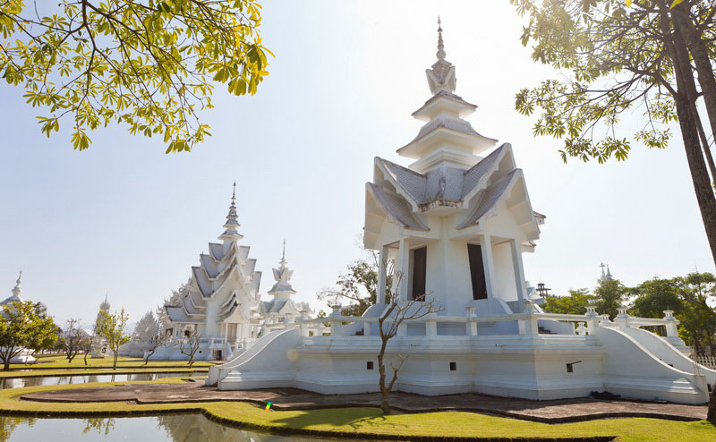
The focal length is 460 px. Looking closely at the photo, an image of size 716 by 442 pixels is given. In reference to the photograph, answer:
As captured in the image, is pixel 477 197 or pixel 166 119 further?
pixel 477 197

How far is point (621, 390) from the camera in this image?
12734 mm

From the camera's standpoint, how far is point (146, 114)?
19.0ft

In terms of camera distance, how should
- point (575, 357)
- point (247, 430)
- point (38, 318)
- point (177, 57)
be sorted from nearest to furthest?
point (177, 57)
point (247, 430)
point (575, 357)
point (38, 318)

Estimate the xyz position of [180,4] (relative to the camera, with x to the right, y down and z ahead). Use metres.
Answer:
(-1.64, -1.99, 4.24)

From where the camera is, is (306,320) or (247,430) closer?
(247,430)

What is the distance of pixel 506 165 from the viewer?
18375 mm

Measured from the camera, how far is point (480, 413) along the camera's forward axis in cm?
1020

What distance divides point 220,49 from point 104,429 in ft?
27.1

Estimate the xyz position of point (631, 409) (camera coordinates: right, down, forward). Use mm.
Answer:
(6117, 4215, 10289)

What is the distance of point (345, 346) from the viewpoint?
13.6m

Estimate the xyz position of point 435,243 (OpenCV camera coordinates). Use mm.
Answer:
(3012, 888, 17891)

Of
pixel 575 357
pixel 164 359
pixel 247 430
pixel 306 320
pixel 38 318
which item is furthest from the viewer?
pixel 164 359

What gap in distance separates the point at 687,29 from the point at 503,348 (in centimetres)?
878

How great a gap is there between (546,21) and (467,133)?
11527 mm

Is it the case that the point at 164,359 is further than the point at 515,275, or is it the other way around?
the point at 164,359

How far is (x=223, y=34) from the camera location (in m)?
4.77

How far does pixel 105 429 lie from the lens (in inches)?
365

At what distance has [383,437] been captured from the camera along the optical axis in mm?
8031

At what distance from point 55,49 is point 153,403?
9.21 m

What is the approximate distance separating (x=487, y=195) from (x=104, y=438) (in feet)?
46.4

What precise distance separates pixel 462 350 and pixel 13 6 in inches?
493

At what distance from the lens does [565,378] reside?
12.5m
